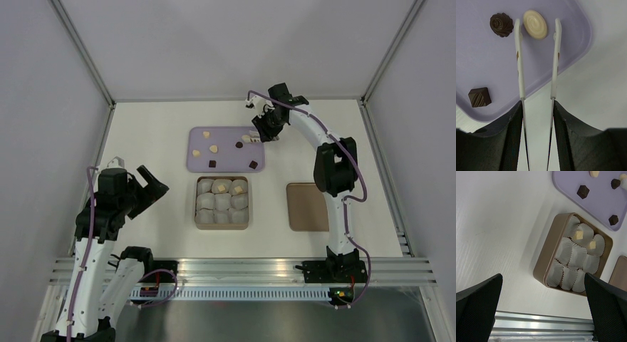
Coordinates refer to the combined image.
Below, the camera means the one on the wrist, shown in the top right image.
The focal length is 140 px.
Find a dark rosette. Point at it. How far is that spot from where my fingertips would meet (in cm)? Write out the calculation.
Where the fingertips would meet: at (537, 105), depth ≈ 14.9 cm
Dark rosette: at (501, 24), depth ≈ 17.1 cm
Forward = object depth - fingertip depth = 17.1 - 14.9 = 2.2 cm
Right of the fingertips ≈ -4.5 cm
Down from the fingertips ≈ -9.6 cm
Distance = sqrt(forward^2 + right^2 + down^2) = sqrt(2.2^2 + (-4.5)^2 + (-9.6)^2) = 10.8 cm
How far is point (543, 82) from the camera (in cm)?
20.5
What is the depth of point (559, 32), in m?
0.177
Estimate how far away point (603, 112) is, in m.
0.221
